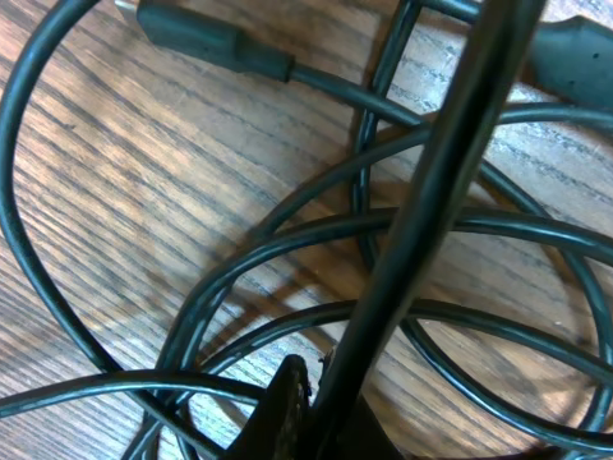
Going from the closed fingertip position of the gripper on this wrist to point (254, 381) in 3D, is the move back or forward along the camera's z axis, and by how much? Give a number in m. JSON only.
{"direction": "forward", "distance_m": 0.027}

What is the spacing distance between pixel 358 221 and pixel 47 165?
0.275 ft

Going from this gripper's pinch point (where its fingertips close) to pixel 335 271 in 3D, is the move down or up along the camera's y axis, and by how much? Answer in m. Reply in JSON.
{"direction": "up", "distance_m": 0.023}

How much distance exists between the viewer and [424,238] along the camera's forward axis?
54 millimetres

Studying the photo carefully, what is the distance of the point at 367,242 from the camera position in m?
0.104

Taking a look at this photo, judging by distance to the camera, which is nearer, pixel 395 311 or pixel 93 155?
pixel 395 311

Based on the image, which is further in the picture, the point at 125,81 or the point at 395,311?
the point at 125,81

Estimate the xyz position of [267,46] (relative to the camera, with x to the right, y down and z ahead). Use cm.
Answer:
(-0.9, -4.1, 9.4)

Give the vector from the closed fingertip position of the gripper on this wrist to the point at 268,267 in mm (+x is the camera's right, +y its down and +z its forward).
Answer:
(-12, -24, 18)

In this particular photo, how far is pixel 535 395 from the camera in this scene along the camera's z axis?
4.52 inches

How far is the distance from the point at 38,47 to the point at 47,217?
1.82 inches

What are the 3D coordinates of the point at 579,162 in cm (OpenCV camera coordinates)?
(6.7, -1.6, 9.8)

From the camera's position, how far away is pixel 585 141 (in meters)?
0.097

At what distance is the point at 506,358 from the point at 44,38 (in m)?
0.137

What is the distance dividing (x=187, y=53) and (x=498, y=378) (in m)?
0.118

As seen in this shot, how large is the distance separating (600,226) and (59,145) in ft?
0.463

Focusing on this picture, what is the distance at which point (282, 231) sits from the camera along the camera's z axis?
0.100 metres

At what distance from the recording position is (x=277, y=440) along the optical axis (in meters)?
0.058

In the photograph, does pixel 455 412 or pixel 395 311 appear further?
pixel 455 412

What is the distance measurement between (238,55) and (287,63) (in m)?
0.011

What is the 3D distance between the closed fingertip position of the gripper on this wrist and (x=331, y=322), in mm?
22

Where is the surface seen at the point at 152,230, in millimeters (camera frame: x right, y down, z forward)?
(-42, 0, 114)

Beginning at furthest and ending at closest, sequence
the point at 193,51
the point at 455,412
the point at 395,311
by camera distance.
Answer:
the point at 455,412 > the point at 193,51 > the point at 395,311

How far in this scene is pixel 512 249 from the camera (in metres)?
0.105

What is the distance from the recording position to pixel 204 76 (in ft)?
0.336

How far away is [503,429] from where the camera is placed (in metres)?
0.118

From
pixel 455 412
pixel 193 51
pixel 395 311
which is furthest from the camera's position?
pixel 455 412
